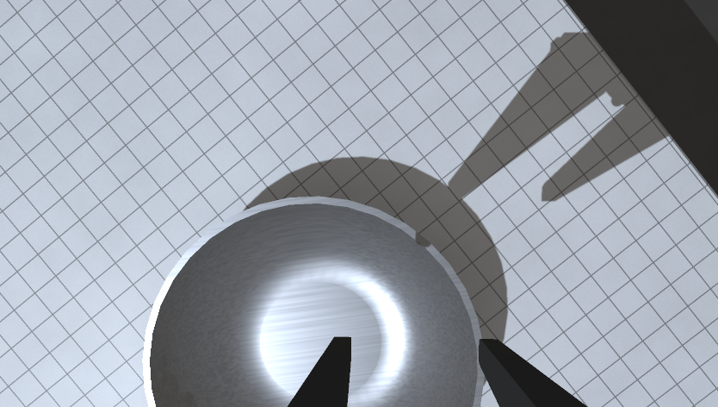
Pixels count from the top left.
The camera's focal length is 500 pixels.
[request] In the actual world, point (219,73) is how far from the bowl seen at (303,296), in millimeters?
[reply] 116 millimeters
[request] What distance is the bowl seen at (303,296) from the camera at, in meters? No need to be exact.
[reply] 0.24 meters
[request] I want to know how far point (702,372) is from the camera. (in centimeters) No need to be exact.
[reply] 25 centimeters
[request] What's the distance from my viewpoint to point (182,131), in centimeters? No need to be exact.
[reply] 25 centimeters
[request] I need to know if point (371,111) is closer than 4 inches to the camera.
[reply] no
